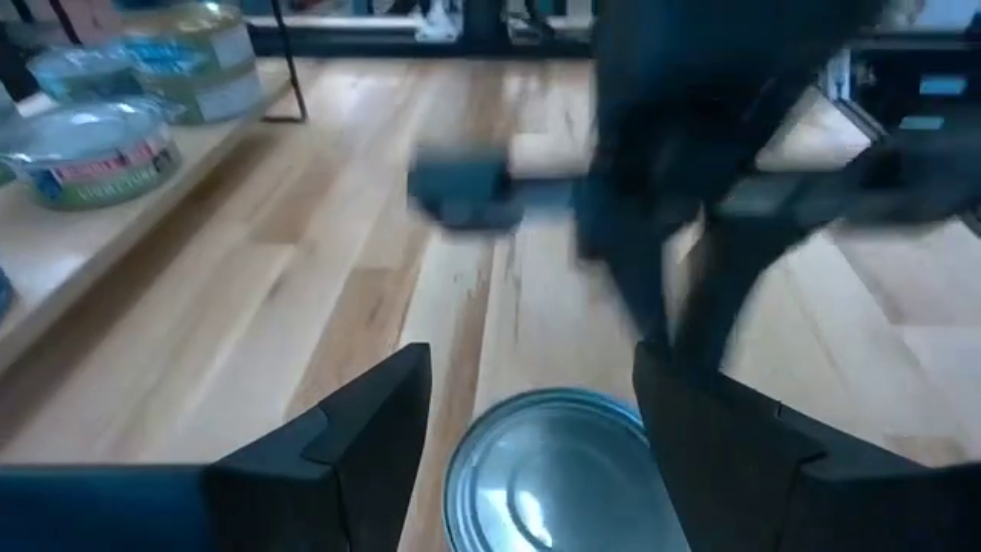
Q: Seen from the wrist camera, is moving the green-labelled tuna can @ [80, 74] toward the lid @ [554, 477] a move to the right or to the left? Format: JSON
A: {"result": "right"}
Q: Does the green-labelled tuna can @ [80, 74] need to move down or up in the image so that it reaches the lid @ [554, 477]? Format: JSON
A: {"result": "down"}
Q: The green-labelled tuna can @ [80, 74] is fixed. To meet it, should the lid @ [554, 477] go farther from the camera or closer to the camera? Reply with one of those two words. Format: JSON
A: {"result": "farther"}
